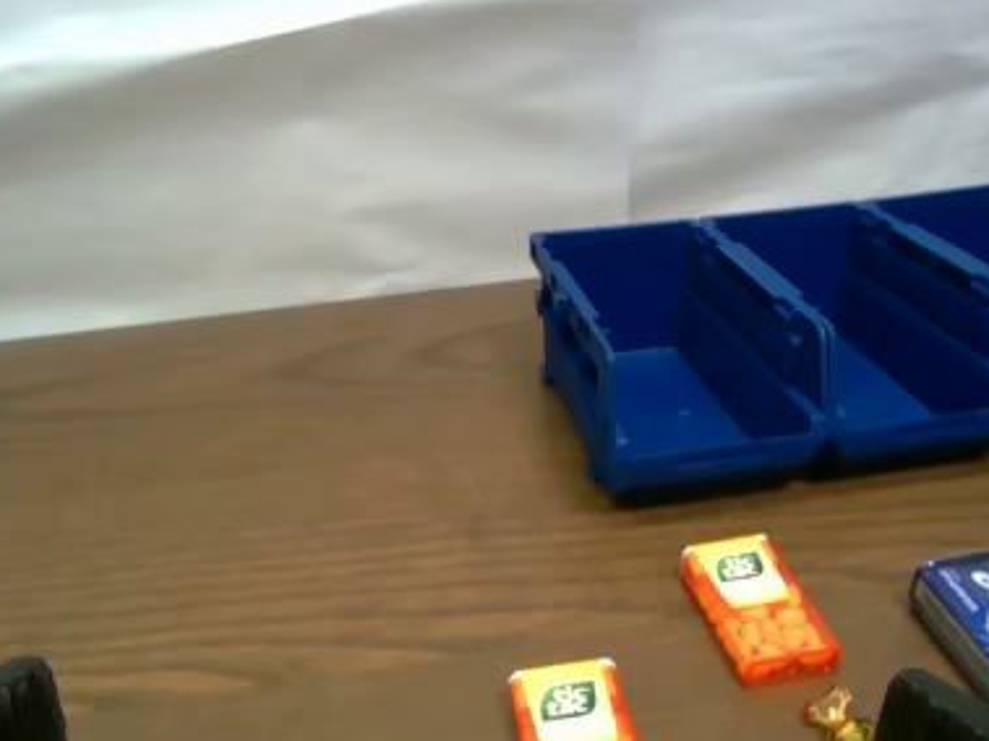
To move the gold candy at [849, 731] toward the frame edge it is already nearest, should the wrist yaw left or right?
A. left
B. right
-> A
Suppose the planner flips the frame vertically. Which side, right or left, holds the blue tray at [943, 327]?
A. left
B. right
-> B
